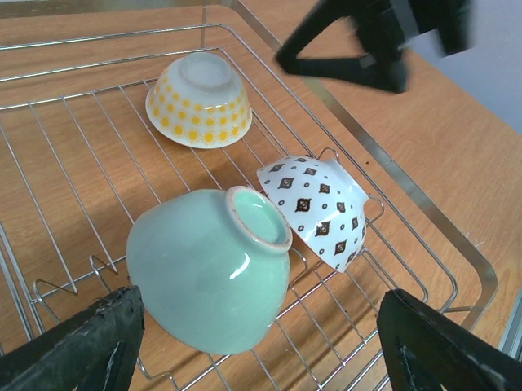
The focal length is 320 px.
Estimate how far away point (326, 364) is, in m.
0.284
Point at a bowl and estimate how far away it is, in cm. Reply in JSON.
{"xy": [196, 103], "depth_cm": 32.1}
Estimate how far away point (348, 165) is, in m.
0.433
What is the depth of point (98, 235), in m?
0.287
